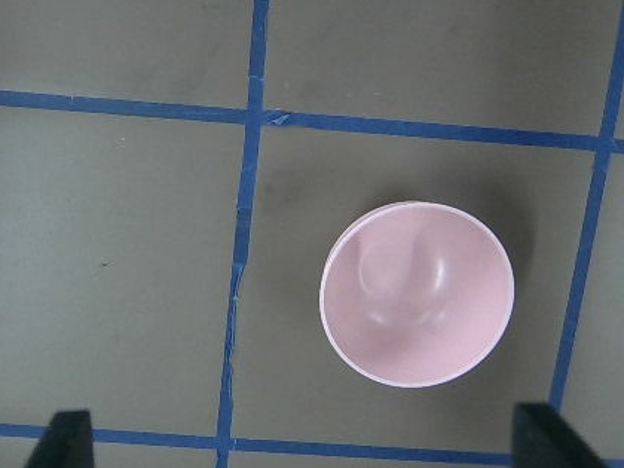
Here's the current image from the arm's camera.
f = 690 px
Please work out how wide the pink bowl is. 11.7 cm
